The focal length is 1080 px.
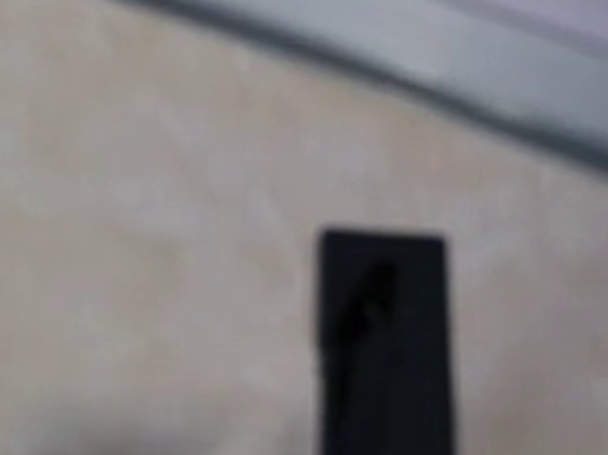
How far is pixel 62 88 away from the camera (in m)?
0.207

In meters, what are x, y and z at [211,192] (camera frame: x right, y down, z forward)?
(-0.016, -0.006, 0.192)

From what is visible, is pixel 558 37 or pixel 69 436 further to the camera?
pixel 558 37

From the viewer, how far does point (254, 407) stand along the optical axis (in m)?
0.172

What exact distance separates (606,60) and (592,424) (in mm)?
73

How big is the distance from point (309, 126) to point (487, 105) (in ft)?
0.108

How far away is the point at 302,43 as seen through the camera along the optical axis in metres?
0.209

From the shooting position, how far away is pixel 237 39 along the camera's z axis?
0.211 meters

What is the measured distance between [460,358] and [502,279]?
0.051ft

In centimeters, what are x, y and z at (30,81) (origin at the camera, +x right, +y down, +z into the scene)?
(-5.4, -2.8, 20.9)

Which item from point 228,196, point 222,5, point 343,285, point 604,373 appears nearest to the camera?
point 343,285

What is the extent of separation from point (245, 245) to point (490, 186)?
43 millimetres

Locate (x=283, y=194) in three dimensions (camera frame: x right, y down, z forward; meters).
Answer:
(-0.004, -0.006, 0.190)

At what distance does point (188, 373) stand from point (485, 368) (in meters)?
0.048

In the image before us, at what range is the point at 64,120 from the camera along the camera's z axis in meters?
0.204

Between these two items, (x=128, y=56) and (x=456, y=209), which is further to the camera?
(x=128, y=56)

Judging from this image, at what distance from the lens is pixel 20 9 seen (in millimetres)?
219

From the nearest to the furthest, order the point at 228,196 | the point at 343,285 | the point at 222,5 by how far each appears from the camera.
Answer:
1. the point at 343,285
2. the point at 228,196
3. the point at 222,5

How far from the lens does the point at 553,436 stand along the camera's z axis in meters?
0.163

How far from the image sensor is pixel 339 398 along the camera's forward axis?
8.4cm

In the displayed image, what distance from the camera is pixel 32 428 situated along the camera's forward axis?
175 mm
